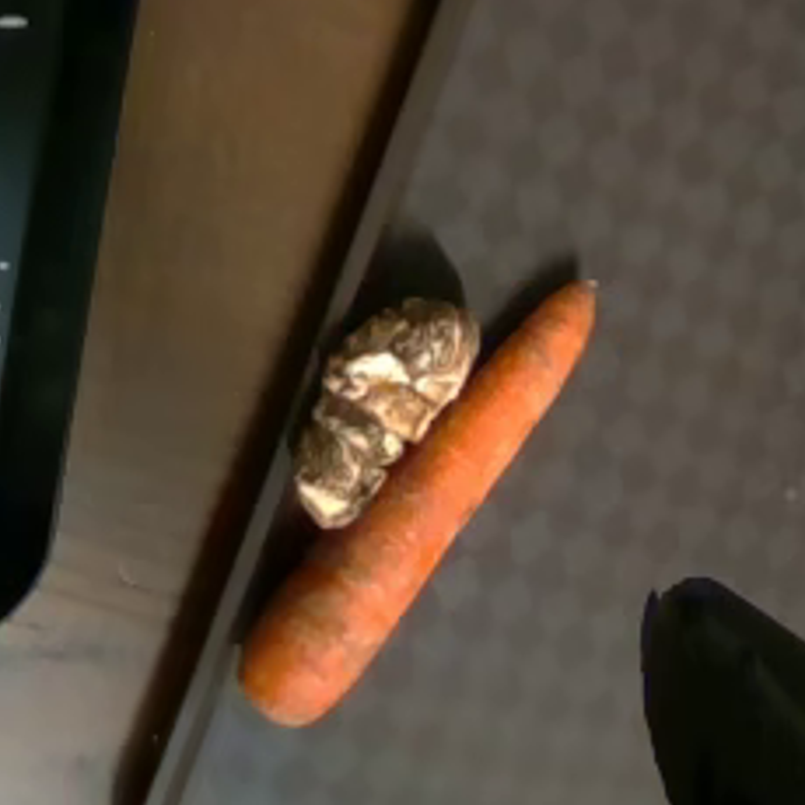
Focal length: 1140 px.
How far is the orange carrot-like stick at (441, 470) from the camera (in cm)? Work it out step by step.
Real size ≈ 13.3 cm
Edge pixels: (260, 712), (582, 283)
Apparent size = √((582 − 260)² + (712 − 283)²) = 536 px
Depth = focal length × real size / apparent size = 1140 × 13.3 / 536 = 28.3 cm
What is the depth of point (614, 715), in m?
0.33
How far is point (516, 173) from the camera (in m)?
0.30
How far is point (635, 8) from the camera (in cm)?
31.0
